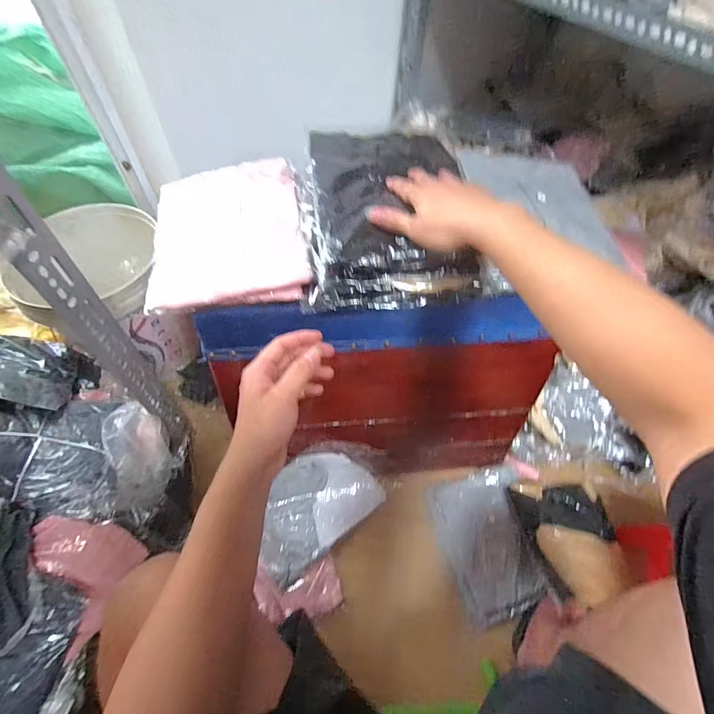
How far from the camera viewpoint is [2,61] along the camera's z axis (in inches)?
36.23

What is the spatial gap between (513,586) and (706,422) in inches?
26.54

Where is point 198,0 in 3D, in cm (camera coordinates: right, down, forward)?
(-25.4, -57.2, 60.5)

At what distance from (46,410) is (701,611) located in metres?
0.892

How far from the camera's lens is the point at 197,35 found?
0.628 metres

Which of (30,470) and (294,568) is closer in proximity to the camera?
(30,470)

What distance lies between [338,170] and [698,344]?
1.383 feet

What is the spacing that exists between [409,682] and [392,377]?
0.555 m

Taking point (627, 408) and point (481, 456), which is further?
point (481, 456)

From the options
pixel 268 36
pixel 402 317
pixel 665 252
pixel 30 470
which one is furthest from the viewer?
pixel 665 252

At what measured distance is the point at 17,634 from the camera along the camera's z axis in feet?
1.679

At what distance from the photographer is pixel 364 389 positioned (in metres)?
0.715

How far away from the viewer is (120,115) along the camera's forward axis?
790 mm

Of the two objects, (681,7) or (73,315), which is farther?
(681,7)

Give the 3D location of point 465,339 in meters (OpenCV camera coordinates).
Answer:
(0.173, -0.028, 0.601)

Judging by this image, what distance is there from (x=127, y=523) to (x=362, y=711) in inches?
18.99

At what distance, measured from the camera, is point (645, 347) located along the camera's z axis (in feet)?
0.905

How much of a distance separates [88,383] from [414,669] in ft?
2.931

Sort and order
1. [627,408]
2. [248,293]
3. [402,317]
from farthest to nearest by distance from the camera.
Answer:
[402,317] > [248,293] > [627,408]

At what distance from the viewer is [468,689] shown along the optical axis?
0.676 m

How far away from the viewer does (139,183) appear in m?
0.903

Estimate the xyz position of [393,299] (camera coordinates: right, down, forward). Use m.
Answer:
(0.046, -0.073, 0.481)

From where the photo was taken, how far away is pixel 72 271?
46.8 cm
